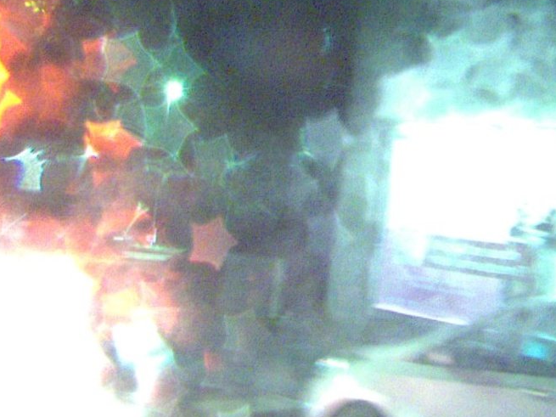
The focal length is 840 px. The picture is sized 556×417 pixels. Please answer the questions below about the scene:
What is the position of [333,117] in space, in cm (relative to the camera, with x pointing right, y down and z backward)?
(260, -403, -3896)

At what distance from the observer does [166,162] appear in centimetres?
7416

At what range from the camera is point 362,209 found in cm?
1282

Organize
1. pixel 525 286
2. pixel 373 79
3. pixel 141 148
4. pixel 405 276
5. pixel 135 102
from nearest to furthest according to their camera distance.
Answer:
pixel 525 286, pixel 405 276, pixel 373 79, pixel 141 148, pixel 135 102

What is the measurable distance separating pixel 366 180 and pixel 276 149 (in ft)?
65.7

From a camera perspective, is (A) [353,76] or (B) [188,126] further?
(B) [188,126]

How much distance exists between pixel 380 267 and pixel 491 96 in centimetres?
286

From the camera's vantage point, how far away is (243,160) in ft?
105

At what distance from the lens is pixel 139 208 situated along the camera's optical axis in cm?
6873

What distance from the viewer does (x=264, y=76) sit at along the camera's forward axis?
31.1 meters

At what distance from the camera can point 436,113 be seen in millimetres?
12269

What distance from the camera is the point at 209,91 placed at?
31.2 m

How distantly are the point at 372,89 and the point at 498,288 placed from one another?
11.8 feet

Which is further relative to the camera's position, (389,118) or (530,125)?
(389,118)

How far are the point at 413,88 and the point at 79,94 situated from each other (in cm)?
5348

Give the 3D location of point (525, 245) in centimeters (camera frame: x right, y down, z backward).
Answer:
(337, 47, -1115)

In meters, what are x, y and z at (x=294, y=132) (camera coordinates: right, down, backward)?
(0.68, -2.87, -33.29)

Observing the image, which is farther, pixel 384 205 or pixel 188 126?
pixel 188 126

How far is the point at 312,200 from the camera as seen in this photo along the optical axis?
20.0m

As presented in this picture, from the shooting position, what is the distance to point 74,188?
67285mm

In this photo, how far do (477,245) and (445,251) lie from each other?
496 mm

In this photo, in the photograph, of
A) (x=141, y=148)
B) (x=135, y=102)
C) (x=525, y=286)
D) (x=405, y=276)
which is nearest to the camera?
(x=525, y=286)

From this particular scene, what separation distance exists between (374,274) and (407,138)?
6.55 feet
